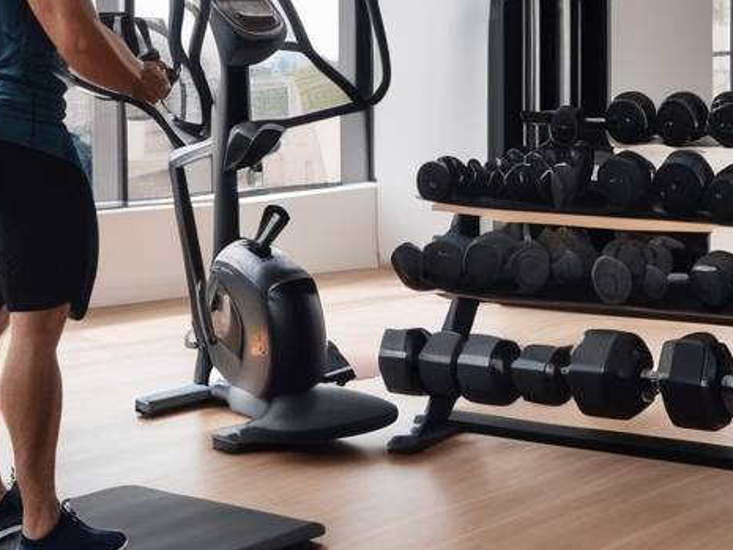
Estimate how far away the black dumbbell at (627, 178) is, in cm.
317.8
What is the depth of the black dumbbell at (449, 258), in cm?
337.9
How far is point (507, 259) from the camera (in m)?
3.293
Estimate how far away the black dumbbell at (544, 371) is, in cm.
306.4
